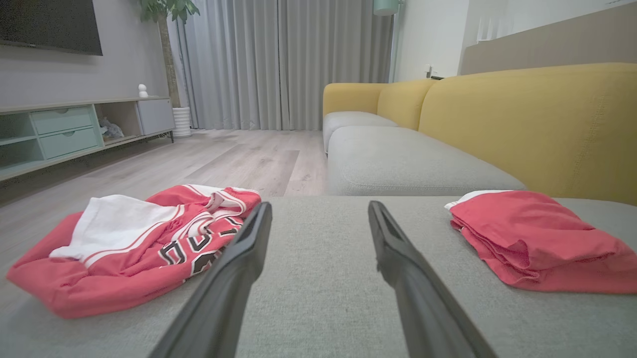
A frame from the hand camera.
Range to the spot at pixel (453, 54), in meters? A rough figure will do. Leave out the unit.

1.78

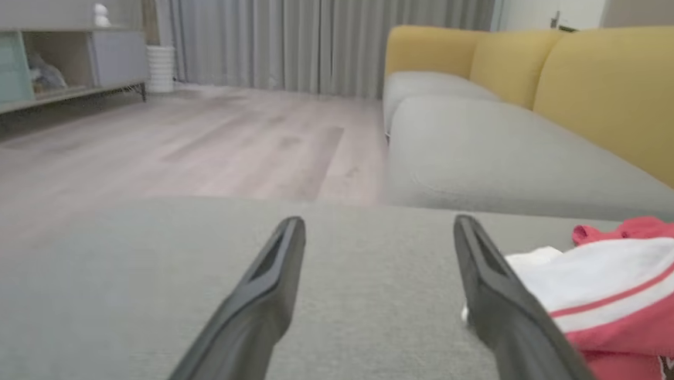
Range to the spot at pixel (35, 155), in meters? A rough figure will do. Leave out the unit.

1.72

